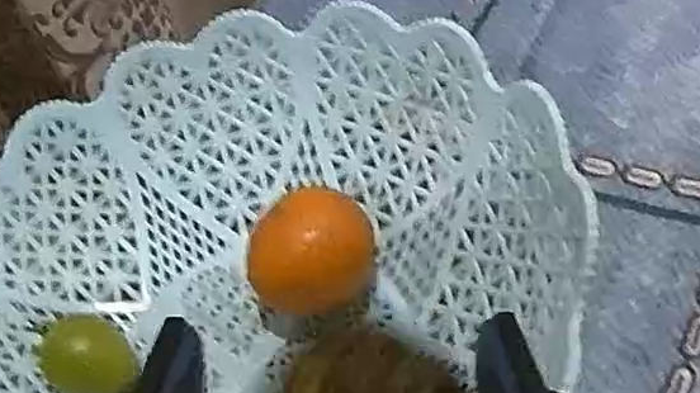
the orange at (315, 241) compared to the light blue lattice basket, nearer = orange
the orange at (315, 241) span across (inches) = 1.4
